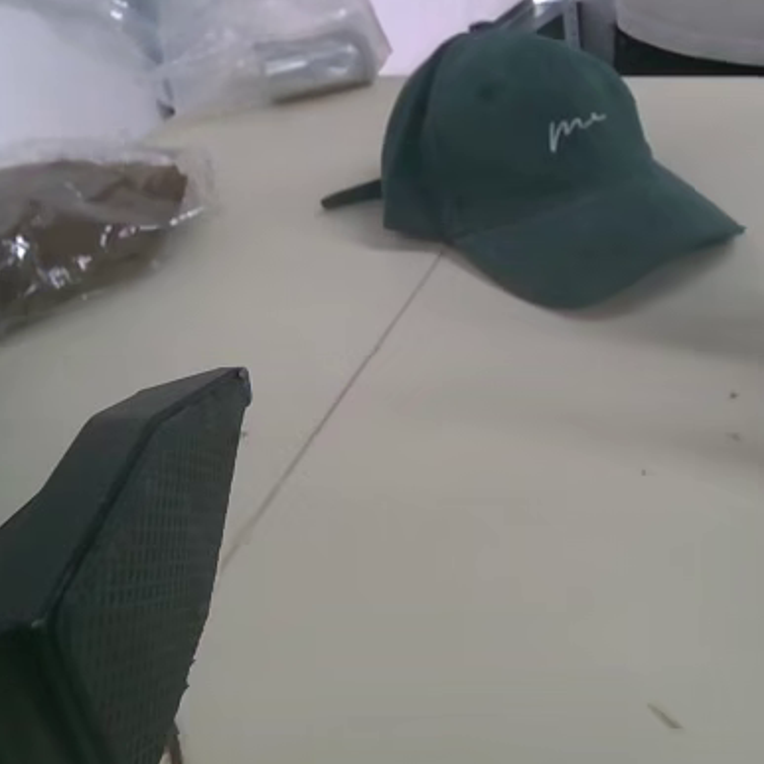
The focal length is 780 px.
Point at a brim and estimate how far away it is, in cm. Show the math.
Location: (571, 255)
Opposite edges: (497, 282), (713, 205)
Size in pixels = sqrt((713 - 497)**2 + (282 - 205)**2) = 229 px
True size ~ 13.9 cm
Distance = focal length * true size / size in pixels = 780 * 13.9 / 229 = 47.3 cm
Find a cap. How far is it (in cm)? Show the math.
Location: (518, 160)
Opposite edges: (400, 94), (696, 249)
Size in pixels = sqrt((696 - 400)**2 + (249 - 94)**2) = 334 px
True size ~ 21.7 cm
Distance = focal length * true size / size in pixels = 780 * 21.7 / 334 = 50.7 cm
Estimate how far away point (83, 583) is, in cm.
6.0
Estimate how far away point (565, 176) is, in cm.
47.5
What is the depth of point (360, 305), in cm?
47.6
